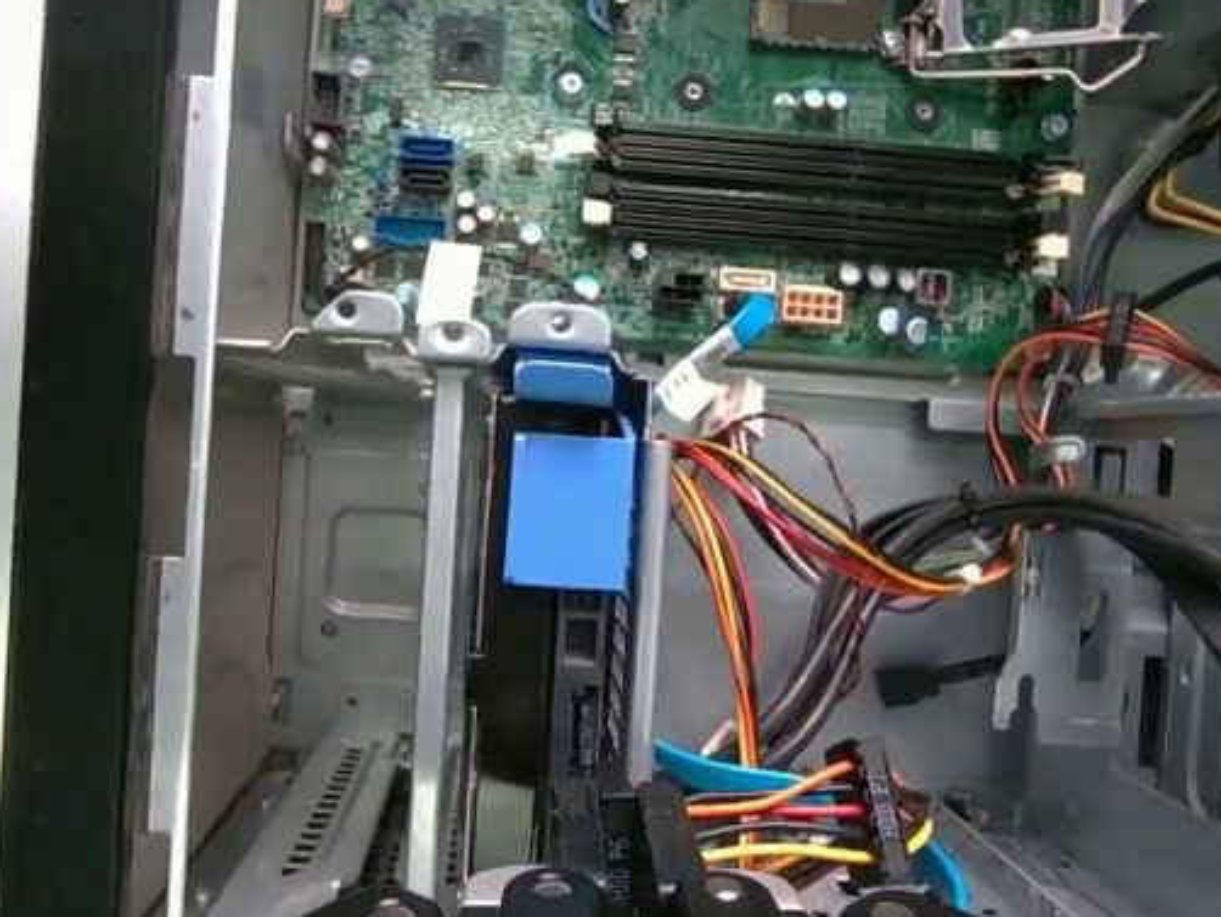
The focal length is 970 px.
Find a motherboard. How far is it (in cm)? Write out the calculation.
Location: (621, 74)
Edges: (309, 91), (1072, 114)
Size in the image = √((1072 - 309)² + (114 - 91)²) = 763 px
True size ≈ 24.4 cm
Depth = focal length · true size / size in the image = 970 · 24.4 / 763 = 31.0 cm
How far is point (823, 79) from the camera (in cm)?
30.7
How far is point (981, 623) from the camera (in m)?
0.324
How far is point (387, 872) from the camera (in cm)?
21.7
